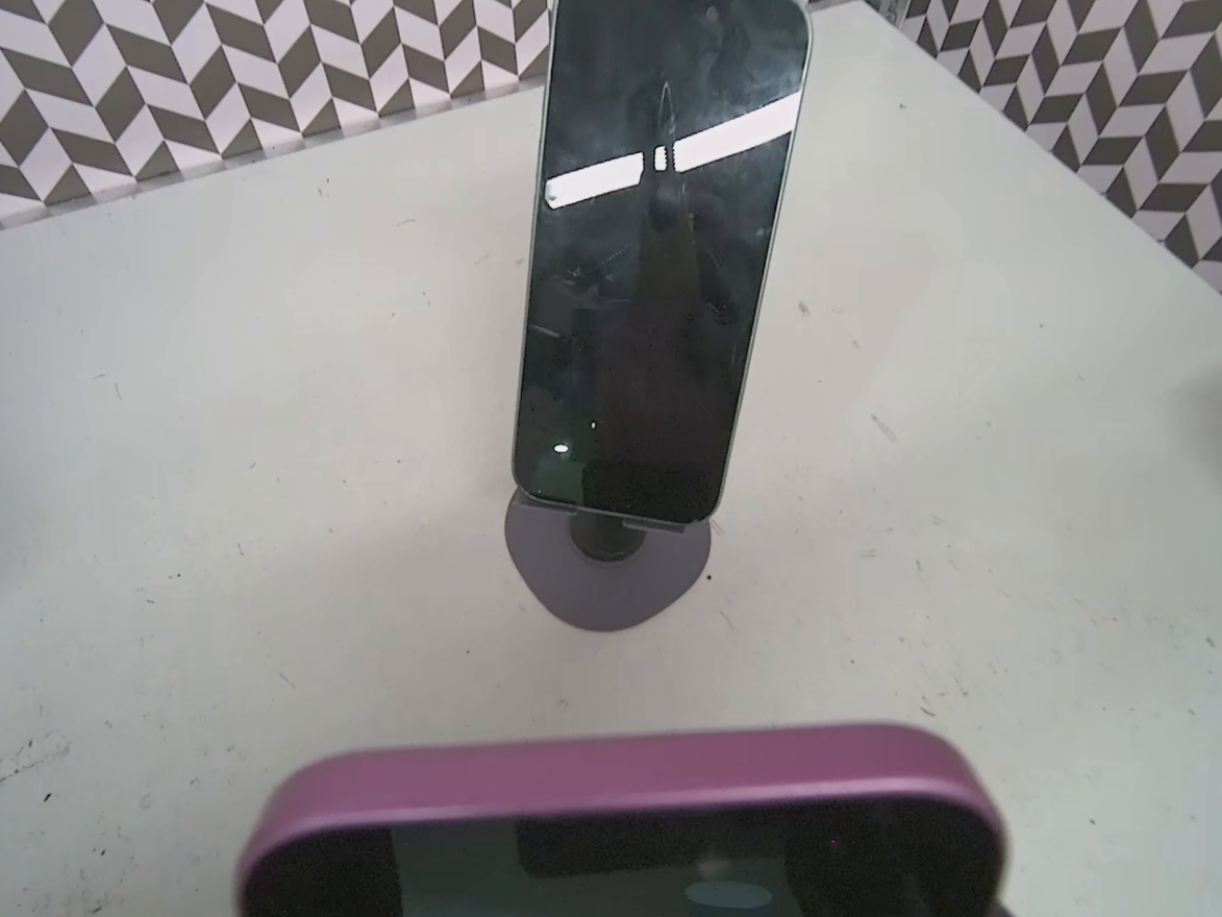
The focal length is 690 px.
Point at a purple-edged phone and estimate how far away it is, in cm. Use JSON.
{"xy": [706, 886], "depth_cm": 6.7}
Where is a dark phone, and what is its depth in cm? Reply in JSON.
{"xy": [678, 57], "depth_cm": 19.0}
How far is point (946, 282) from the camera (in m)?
0.378
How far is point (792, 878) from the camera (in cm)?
6.6
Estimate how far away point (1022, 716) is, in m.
0.264
